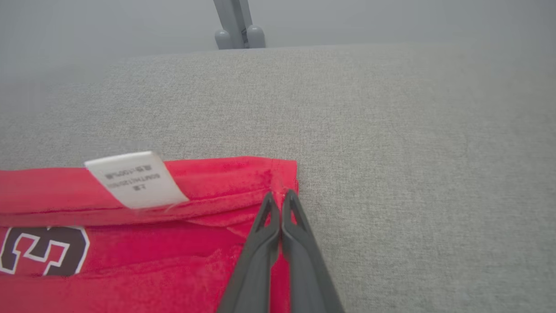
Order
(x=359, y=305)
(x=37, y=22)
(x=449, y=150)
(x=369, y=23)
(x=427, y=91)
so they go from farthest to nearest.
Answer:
(x=37, y=22), (x=369, y=23), (x=427, y=91), (x=449, y=150), (x=359, y=305)

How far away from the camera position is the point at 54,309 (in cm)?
11.2

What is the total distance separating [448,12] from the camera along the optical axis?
1.420 ft

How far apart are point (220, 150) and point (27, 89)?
317 millimetres

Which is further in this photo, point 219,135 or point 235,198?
point 219,135

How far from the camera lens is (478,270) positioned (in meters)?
0.11

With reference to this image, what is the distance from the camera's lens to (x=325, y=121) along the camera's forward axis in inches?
7.12

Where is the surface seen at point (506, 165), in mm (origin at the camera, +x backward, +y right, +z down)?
(-144, 152, 6)

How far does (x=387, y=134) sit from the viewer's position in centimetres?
16.7

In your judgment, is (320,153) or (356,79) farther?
(356,79)

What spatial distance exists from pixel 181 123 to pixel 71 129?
0.381 feet

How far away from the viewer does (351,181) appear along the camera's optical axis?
14.7cm

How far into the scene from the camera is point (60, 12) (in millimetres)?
547

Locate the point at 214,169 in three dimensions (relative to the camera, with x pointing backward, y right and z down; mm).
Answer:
(-151, -43, 9)

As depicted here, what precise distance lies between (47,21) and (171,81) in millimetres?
643

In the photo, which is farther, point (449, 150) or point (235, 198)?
point (449, 150)

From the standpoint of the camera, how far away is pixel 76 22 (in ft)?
1.86

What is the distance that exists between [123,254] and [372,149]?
17.6 centimetres

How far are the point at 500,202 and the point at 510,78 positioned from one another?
134 millimetres

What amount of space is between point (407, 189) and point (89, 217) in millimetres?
201

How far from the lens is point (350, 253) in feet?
0.40

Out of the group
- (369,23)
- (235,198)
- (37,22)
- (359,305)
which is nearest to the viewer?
(359,305)

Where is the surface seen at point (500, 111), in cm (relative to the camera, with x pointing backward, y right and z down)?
(-17.1, 17.2, -3.5)
